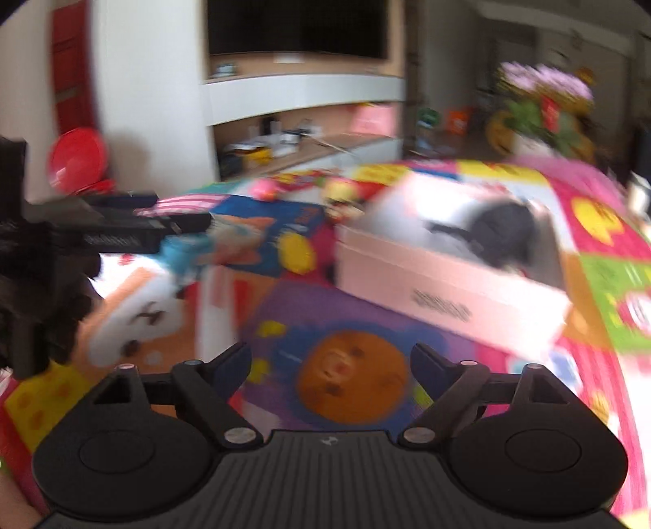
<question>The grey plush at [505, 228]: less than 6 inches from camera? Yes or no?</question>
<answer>no</answer>
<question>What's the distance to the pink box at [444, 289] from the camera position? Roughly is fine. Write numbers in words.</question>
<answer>nine inches</answer>
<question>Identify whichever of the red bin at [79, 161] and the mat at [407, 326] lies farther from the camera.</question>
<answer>the red bin</answer>
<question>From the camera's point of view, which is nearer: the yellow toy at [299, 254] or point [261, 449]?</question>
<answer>point [261, 449]</answer>
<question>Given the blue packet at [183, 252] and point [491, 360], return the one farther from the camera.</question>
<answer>the blue packet at [183, 252]</answer>
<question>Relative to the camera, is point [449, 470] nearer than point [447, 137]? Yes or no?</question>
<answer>yes</answer>
